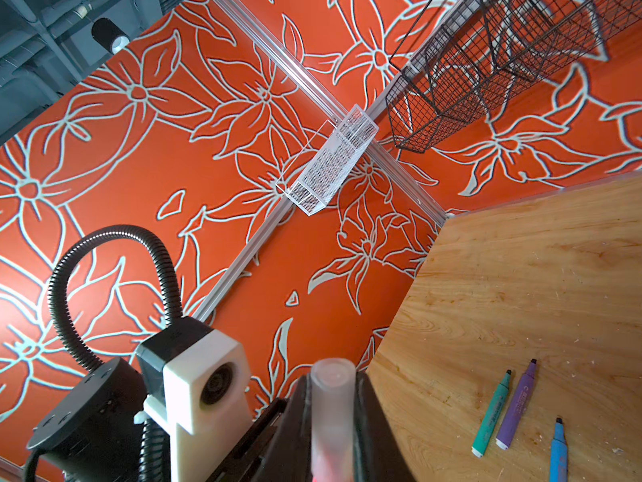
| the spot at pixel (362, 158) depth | 83.2 cm |
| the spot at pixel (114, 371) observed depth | 18.8 cm |
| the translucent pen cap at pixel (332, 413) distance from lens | 8.7 cm |
